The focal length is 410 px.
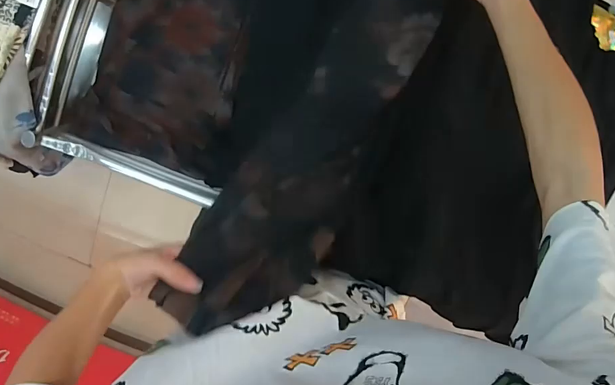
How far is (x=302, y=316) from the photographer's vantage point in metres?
0.436

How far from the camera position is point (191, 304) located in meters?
0.413

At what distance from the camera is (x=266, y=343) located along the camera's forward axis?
39.2 cm

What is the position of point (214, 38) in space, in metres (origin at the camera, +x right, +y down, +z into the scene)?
(-0.137, -0.239, 0.595)

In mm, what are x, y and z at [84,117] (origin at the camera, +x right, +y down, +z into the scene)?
(-361, -124, 594)

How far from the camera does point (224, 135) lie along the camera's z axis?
0.609m

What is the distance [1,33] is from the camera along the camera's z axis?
43.8 centimetres

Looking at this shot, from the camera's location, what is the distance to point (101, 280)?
1.322 ft

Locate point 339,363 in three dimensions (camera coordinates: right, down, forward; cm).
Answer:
(3.4, 15.3, 35.1)

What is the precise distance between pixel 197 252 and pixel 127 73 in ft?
1.136

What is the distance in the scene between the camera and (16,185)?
4.345 feet

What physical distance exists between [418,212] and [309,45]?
0.292 metres

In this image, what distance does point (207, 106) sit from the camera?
605 millimetres

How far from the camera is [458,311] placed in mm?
608
